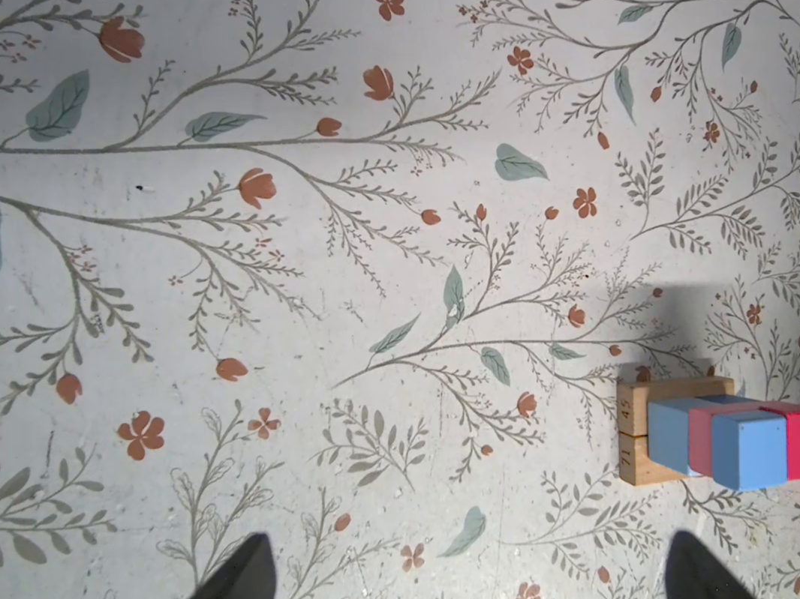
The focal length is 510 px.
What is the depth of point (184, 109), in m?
0.215
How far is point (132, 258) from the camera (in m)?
0.206
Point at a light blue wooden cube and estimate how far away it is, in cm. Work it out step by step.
Location: (750, 434)
Edges: (713, 450), (786, 450)
Size in pixels = 786 - 713 = 73 px
True size ~ 3.4 cm
Depth = focal length * true size / size in pixels = 510 * 3.4 / 73 = 23.8 cm
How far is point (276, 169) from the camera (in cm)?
22.8
